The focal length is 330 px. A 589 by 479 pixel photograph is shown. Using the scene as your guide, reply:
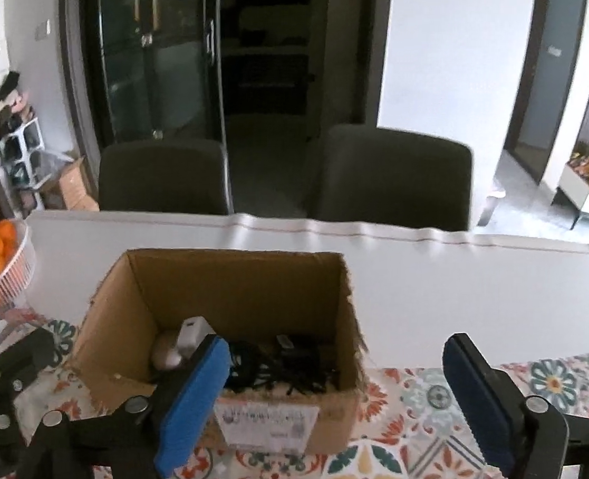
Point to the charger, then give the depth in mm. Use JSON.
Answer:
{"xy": [194, 334], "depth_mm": 342}

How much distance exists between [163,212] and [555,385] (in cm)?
79.3

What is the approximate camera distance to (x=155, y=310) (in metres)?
0.363

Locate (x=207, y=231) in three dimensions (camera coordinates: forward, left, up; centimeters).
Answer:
(59.5, 16.3, 1.6)

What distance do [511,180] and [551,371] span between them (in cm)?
269.3

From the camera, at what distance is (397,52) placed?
107.6cm

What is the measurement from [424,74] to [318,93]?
1.815ft

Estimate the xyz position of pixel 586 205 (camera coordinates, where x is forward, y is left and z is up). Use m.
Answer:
(1.634, -2.087, 0.275)

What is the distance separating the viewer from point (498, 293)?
17.65 inches

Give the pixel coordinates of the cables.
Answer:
(289, 363)

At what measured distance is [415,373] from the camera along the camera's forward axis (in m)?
0.356

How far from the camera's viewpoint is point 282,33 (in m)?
2.634

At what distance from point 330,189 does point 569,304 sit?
1.889ft

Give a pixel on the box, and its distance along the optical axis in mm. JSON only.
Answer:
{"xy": [289, 421], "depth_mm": 211}

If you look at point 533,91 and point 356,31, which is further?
point 533,91

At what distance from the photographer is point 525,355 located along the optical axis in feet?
1.153

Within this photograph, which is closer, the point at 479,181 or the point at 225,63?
the point at 479,181

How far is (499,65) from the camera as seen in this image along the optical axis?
1.015 meters

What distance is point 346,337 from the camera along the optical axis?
0.262 metres

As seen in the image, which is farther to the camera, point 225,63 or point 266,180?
point 225,63
